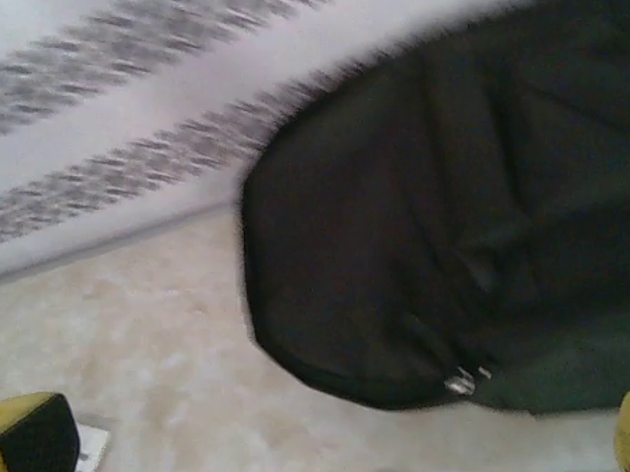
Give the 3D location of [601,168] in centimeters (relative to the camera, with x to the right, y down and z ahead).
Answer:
(16.7, -3.9, 31.3)

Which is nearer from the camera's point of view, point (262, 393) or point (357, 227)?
point (357, 227)

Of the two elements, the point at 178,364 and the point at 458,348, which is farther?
the point at 178,364

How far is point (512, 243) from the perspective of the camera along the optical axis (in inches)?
12.99

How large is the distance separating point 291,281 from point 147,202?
315 mm

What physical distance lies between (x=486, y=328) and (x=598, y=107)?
0.507 feet

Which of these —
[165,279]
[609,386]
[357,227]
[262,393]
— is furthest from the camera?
[165,279]

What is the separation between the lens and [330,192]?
0.44 m

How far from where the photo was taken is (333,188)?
442mm

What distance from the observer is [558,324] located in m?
0.30

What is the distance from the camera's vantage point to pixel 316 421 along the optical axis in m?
0.43

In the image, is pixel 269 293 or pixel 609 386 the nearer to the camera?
pixel 609 386

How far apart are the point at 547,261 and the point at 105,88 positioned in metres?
0.43

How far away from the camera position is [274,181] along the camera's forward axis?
465 mm

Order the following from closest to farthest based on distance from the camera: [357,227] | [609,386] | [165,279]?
[609,386]
[357,227]
[165,279]

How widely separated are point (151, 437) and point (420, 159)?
331 millimetres

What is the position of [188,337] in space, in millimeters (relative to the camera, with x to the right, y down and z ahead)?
(-121, 97, 543)

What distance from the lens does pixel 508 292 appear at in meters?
0.33

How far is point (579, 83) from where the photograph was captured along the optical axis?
347 millimetres

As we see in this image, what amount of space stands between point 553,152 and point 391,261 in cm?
12.6

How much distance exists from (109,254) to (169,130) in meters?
0.19

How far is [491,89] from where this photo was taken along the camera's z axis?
0.38m

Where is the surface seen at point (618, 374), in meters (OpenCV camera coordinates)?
(0.170, 0.077, 0.304)
